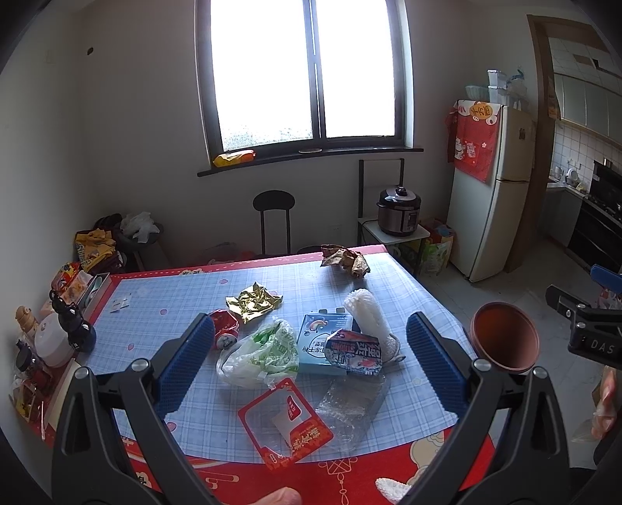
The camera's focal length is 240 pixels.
- Can you tell how far the red can seen at <224, 328> is from the camera (cm)?
- around 54.3 centimetres
- I want to know how far the blue checked tablecloth seen at <163, 311> is from the camera. In cm, please.
- around 63.1 centimetres
- Out of the point at <292, 89> and the bin seen at <505, 336>, which one is the farther away?
- the point at <292, 89>
- For the gold wrapper seen at <253, 301> and the black chair seen at <274, 200>, which is farther from the camera?
- the black chair
- Give me the range from the camera to the point at <360, 300>. In cm, please.
- around 48.4 centimetres
- From where the camera is, is the point at <355, 378> the more distant one compared to the point at <353, 289>?
- no
